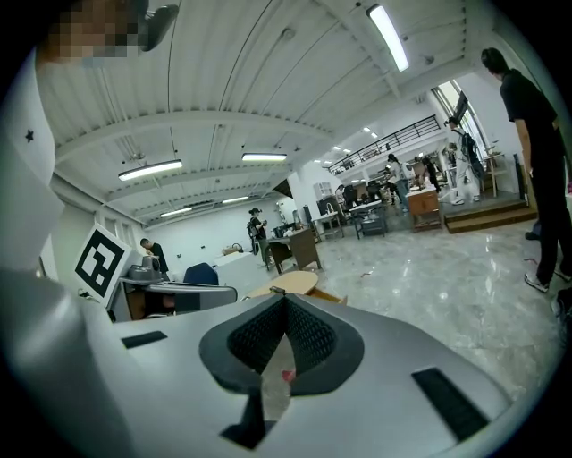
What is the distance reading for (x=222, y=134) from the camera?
80.97 inches

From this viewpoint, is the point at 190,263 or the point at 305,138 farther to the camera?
the point at 190,263

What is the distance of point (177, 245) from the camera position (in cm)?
425.8

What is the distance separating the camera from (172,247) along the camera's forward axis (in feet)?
13.672

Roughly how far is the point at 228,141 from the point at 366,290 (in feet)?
10.927

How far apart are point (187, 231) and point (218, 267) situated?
3.149 meters

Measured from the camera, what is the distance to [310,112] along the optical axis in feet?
6.874

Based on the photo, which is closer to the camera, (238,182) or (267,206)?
(238,182)

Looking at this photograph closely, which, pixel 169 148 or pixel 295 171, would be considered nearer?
pixel 169 148

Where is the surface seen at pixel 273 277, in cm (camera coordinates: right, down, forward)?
(-19.0, 98.6, 258.8)

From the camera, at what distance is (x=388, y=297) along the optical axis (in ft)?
3.312

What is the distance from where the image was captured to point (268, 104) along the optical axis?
5.573 feet

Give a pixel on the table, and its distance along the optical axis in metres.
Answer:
(289, 283), 1.160 metres

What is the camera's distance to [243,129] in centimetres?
212.2

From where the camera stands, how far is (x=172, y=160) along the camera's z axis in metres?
1.787

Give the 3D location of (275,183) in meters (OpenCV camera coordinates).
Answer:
(-0.286, -1.648, 4.825)

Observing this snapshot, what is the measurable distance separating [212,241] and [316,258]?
4.171 meters

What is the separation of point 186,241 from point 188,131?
13.287 feet
